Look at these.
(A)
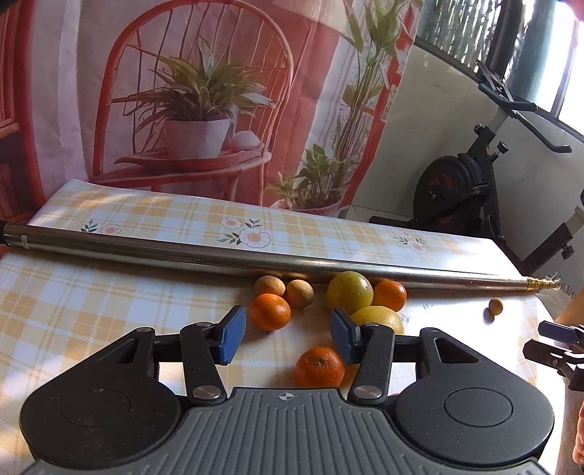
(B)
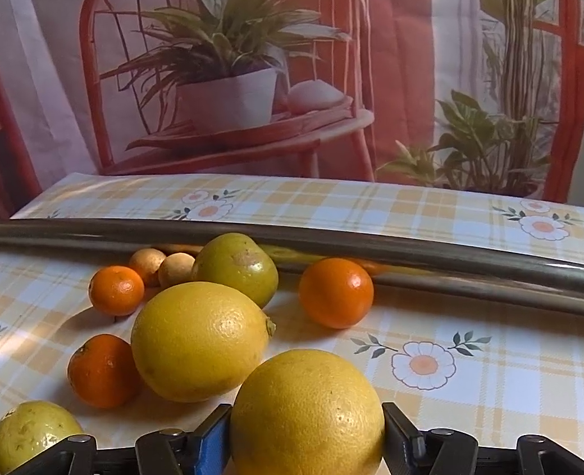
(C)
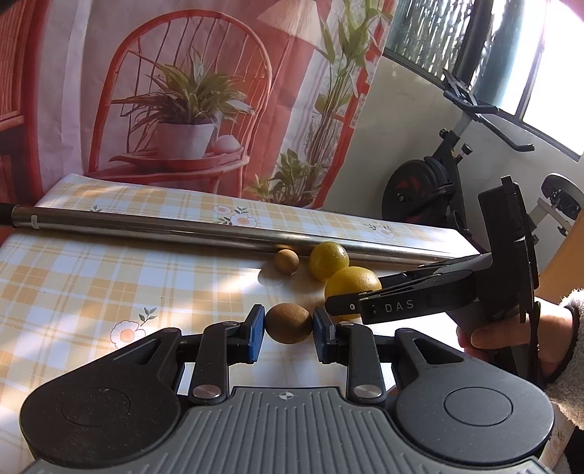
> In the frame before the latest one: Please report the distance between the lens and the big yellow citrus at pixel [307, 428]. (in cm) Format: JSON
{"value_cm": 10.0}
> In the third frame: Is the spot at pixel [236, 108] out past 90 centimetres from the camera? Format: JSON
{"value": false}
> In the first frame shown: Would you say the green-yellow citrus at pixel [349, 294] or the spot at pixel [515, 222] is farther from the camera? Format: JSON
{"value": "spot at pixel [515, 222]"}
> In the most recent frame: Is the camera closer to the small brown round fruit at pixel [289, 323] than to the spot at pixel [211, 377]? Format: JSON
{"value": false}
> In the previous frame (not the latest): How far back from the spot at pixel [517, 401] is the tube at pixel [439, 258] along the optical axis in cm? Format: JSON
{"value_cm": 5.4}
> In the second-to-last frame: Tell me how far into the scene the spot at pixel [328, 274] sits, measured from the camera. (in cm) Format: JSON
{"value_cm": 20.8}
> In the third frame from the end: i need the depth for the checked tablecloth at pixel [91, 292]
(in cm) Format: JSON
{"value_cm": 21.0}
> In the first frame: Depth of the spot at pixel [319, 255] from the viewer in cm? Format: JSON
{"value_cm": 34.0}
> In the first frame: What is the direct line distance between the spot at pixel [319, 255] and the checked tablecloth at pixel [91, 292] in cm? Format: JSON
{"value_cm": 26.4}
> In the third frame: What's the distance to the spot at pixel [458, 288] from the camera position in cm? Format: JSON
{"value_cm": 15.6}
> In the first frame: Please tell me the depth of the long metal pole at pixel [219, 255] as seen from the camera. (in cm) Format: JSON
{"value_cm": 25.8}
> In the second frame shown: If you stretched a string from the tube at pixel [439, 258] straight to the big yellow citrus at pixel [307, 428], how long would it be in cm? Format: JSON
{"value_cm": 14.1}
